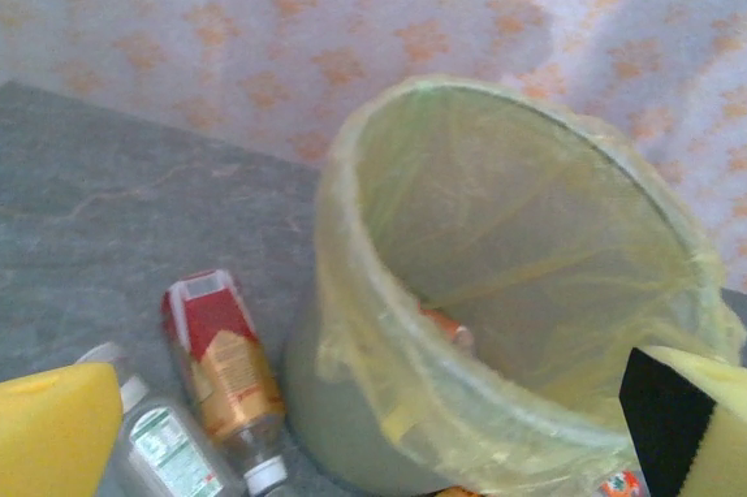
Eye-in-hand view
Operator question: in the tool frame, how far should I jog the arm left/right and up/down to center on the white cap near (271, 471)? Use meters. Shift 0.074 meters to the left and 0.296 meters down.
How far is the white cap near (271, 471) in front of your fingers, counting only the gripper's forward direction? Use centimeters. Around 18.6 centimeters forward.
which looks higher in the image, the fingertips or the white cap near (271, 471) The fingertips are higher in the image.
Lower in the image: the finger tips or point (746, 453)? Point (746, 453) is lower in the image.
